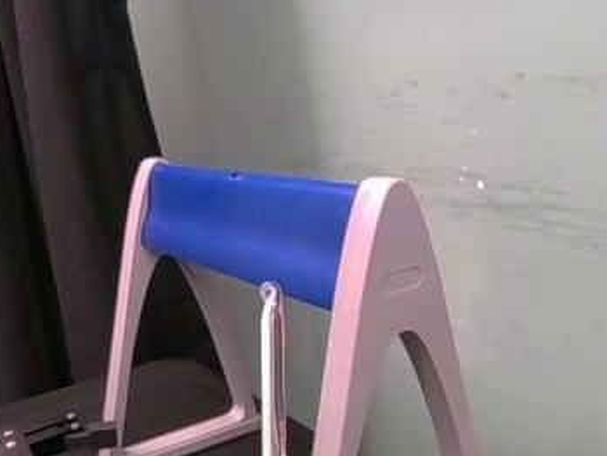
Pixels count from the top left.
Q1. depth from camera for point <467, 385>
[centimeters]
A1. It's about 85.1 cm away.

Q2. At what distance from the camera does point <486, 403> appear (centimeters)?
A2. Point <486, 403> sits about 82.9 cm away.

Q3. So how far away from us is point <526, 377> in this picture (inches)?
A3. Maybe 30.6 in.

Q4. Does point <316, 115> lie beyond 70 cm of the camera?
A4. Yes.

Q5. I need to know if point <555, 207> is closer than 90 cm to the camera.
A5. Yes.

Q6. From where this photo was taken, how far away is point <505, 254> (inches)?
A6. I'd estimate 30.3 in.

